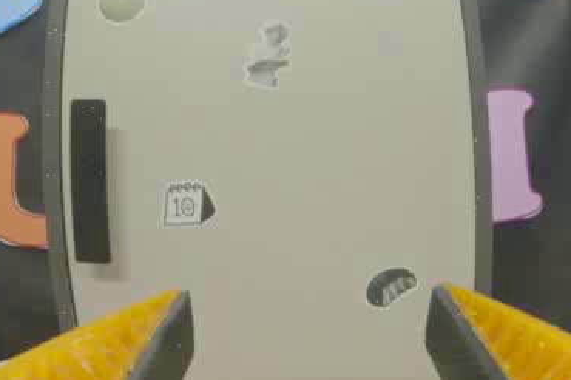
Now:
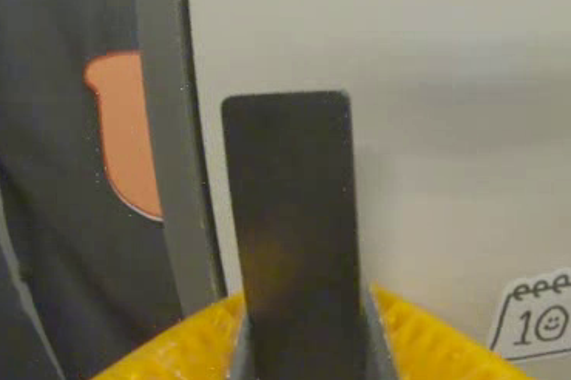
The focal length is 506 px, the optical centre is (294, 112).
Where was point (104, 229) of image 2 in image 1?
out of view
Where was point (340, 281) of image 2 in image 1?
[99, 161]
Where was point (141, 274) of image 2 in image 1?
out of view
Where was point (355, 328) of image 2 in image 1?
[103, 179]
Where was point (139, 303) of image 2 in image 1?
out of view
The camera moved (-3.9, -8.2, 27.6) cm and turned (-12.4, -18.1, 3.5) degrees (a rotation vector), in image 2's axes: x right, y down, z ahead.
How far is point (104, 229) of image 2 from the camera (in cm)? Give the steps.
In image 1: out of view, so can't triangulate
Depth by eye ~ 81.4 cm
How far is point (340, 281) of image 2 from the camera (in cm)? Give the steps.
In image 1: (99, 161)
Lens distortion: too large to triangulate
Depth by eye ~ 11.7 cm
